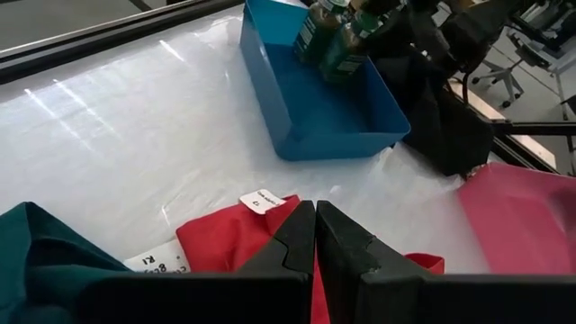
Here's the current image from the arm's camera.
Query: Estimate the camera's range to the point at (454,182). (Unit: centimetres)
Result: ~47.9 centimetres
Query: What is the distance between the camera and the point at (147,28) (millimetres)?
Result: ~393 millimetres
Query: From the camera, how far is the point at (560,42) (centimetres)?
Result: ~137.1 centimetres
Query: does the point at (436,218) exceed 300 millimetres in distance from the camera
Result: Yes
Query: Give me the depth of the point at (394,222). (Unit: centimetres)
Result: ~38.2 centimetres
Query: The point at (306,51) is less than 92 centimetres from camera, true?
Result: Yes
